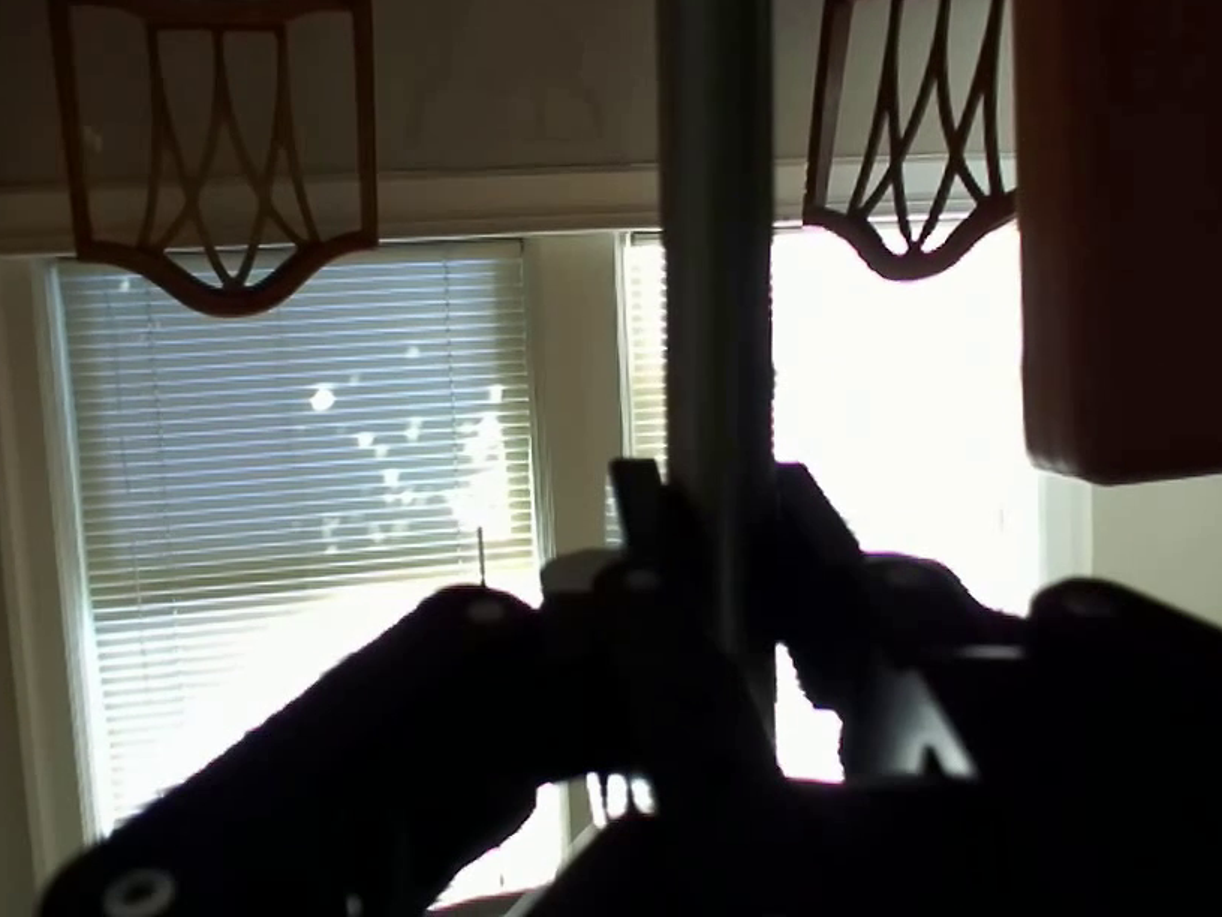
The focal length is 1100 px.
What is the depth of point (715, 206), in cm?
14.5
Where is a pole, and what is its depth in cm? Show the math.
Position in the image: (713, 255)
Edge pixels: (666, 281), (768, 280)
Span in pixels = √((768 − 666)² + (281 − 280)²) = 102 px
Physical span ≈ 1.4 cm
Distance = focal length × physical span ÷ span in pixels = 1100 × 1.4 ÷ 102 = 15.1 cm
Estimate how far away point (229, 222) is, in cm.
148.9
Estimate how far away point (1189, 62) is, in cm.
25.1
